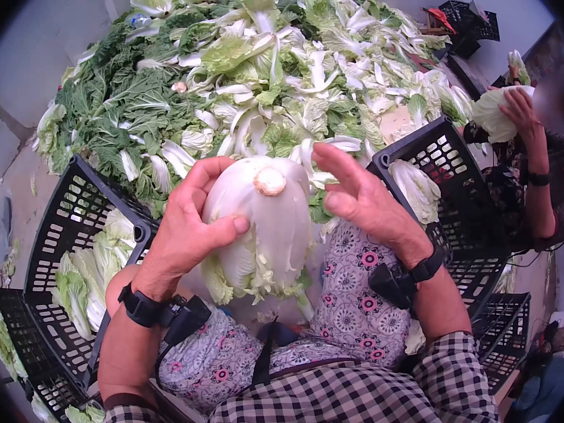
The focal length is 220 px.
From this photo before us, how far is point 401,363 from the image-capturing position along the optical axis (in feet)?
0.88

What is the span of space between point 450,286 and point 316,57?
2.423 feet

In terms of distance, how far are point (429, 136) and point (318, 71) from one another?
1.337ft

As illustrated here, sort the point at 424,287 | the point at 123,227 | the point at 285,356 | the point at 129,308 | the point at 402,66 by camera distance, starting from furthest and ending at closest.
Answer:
the point at 402,66
the point at 123,227
the point at 285,356
the point at 424,287
the point at 129,308

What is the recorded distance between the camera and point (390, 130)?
2.362 feet

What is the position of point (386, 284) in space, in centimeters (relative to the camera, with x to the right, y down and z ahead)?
(12.3, 8.5, 22.4)

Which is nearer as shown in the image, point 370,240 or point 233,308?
point 370,240

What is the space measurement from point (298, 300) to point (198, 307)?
410 mm

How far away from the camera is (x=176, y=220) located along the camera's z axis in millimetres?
175

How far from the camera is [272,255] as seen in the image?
0.22 metres

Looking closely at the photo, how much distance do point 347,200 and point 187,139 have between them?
0.49 m

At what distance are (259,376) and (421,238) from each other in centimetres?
28.4

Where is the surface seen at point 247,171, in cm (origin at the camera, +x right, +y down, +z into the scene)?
(-2.8, -3.2, 17.3)

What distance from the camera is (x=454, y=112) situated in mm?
698

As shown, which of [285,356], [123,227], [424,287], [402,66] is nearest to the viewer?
[424,287]

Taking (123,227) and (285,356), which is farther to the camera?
(123,227)

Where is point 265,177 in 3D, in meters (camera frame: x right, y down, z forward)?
(-0.013, -0.026, 0.169)

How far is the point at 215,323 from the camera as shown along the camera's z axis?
28.1 cm

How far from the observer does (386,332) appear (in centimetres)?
25.2

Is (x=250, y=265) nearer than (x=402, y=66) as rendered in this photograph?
Yes

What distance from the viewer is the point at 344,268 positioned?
29.8 cm

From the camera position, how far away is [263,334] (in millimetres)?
557

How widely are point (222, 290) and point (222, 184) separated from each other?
0.516 feet
